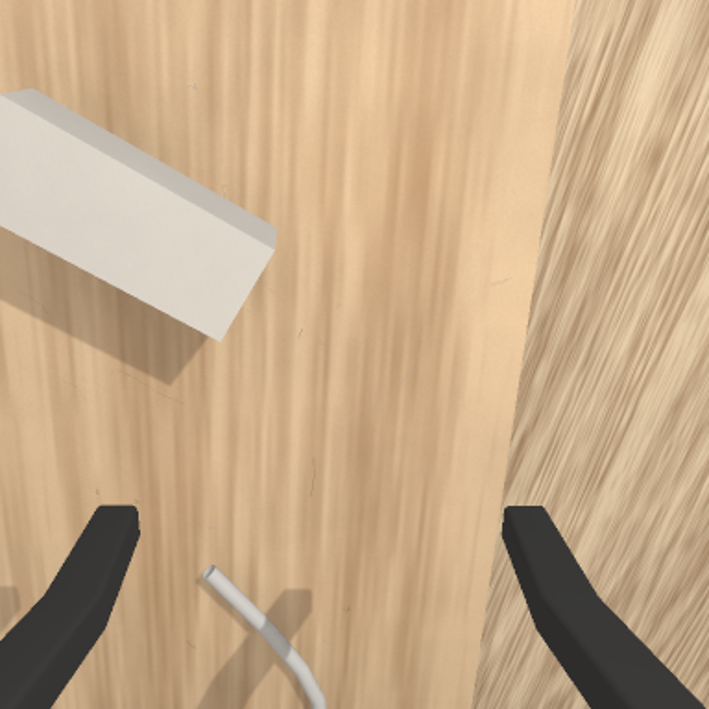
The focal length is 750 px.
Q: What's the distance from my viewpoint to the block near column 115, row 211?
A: The block near column 115, row 211 lies at roughly 18.6 cm from the camera.
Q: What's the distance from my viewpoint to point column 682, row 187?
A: Point column 682, row 187 lies at roughly 22.1 cm from the camera.
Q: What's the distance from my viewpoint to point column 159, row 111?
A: Point column 159, row 111 lies at roughly 20.0 cm from the camera.
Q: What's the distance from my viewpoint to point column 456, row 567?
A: Point column 456, row 567 lies at roughly 26.6 cm from the camera.
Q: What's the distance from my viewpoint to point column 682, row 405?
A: Point column 682, row 405 lies at roughly 24.9 cm from the camera.
